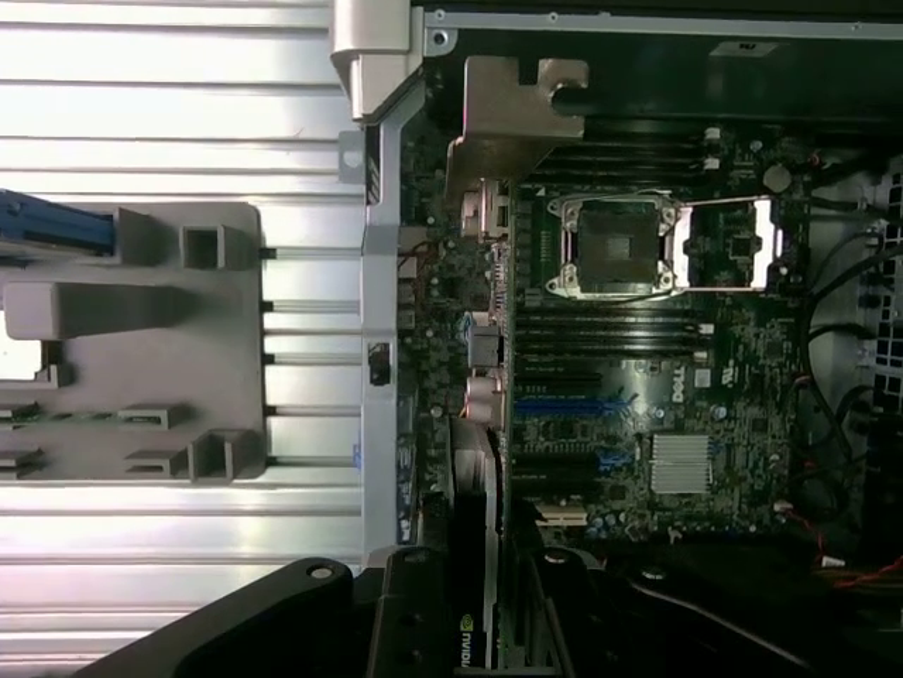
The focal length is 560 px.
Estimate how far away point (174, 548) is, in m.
0.436
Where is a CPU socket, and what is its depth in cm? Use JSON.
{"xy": [613, 246], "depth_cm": 39.9}
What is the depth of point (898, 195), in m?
0.400
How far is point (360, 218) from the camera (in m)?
0.415
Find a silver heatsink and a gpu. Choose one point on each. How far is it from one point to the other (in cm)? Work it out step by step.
Silver heatsink: at (680, 462), depth ≈ 41.1 cm
Gpu: at (476, 536), depth ≈ 13.3 cm
Offset in the image plane ≈ 17.0 cm
Depth offset = 41.1 - 13.3 = 27.8 cm
Distance = √(offset in the image plane² + depth offset²) = √(17.0² + 27.8²) = 32.6 cm
